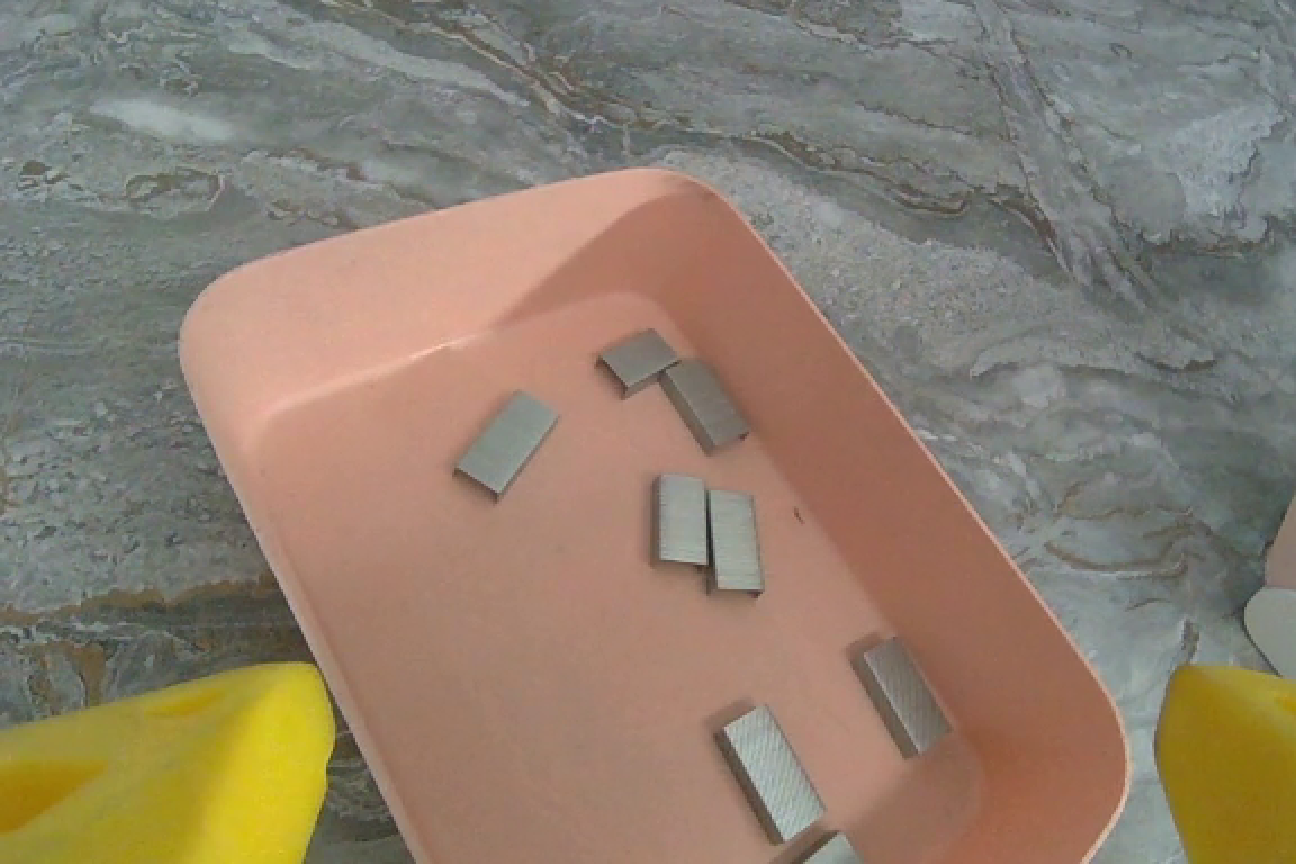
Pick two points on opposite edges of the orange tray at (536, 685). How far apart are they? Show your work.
Real size ≈ 13.5 cm
Edges: (356, 732), (925, 452)
Apparent size = √((925 - 356)² + (732 - 452)²) = 634 px
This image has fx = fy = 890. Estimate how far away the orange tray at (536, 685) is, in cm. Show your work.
Distance = focal length × real size / apparent size = 890 × 13.5 / 634 = 19.0 cm
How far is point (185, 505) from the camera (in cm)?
18.6
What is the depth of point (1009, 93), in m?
0.397
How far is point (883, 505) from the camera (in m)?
0.219
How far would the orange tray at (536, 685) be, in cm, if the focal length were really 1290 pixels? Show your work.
Distance = focal length × real size / apparent size = 1290 × 13.5 / 634 = 27.5 cm
